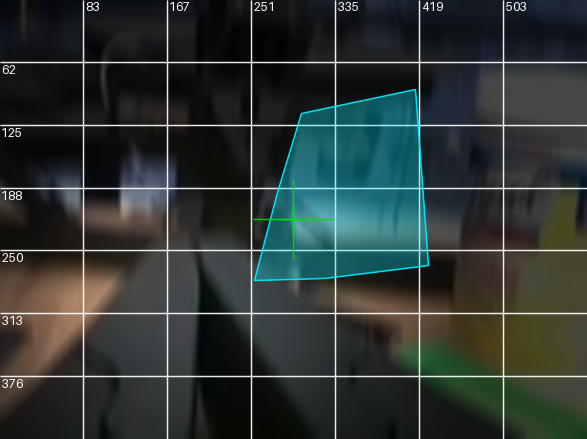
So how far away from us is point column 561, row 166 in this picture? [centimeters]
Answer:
61.1
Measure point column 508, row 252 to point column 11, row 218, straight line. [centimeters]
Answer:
48.1
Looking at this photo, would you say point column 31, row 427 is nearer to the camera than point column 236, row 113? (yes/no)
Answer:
Yes.
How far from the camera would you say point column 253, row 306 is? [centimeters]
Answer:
8.5
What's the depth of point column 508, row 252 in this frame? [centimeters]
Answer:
63.8
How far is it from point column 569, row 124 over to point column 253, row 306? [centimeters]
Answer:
55.9
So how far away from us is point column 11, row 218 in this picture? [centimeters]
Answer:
85.6
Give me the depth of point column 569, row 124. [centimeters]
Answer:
60.9
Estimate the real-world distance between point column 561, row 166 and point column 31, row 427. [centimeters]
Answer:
58.5
